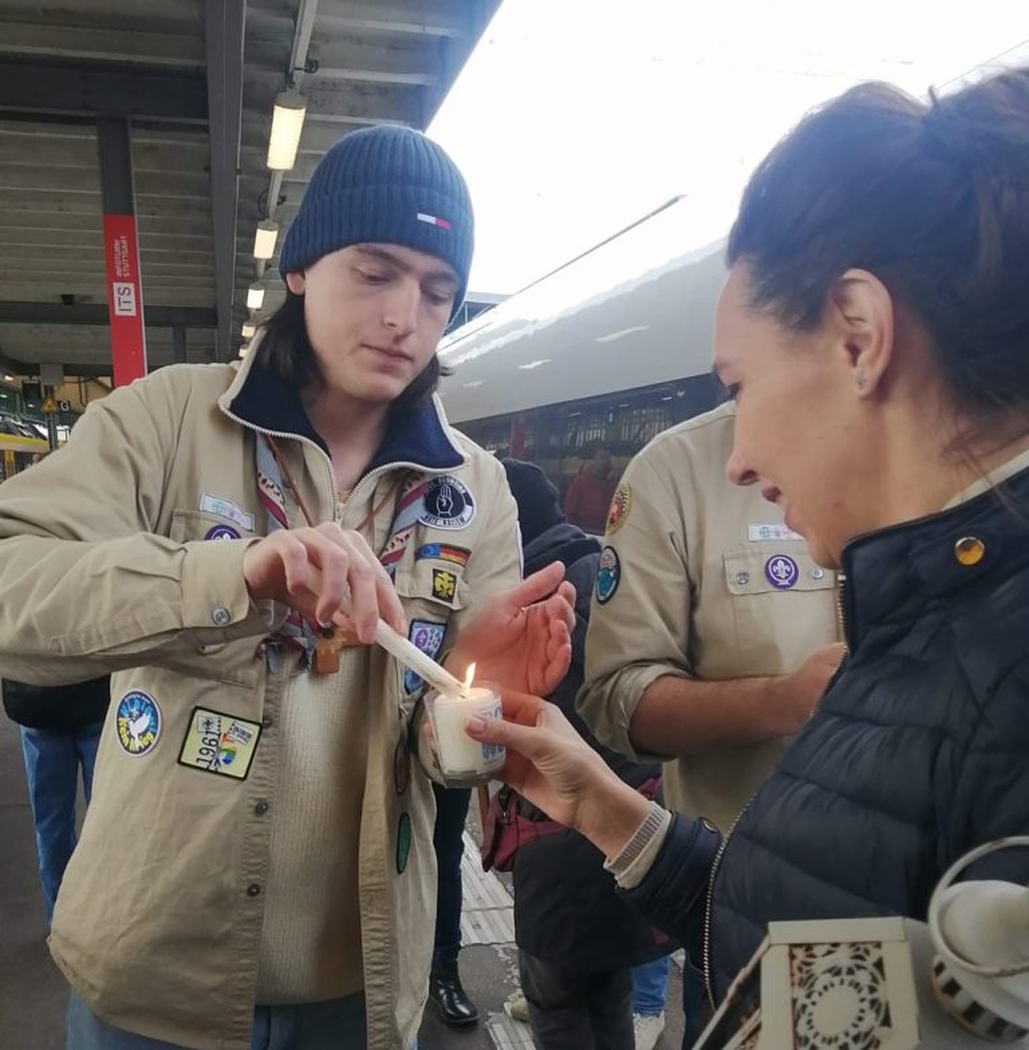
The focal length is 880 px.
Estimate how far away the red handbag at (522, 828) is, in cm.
216.0
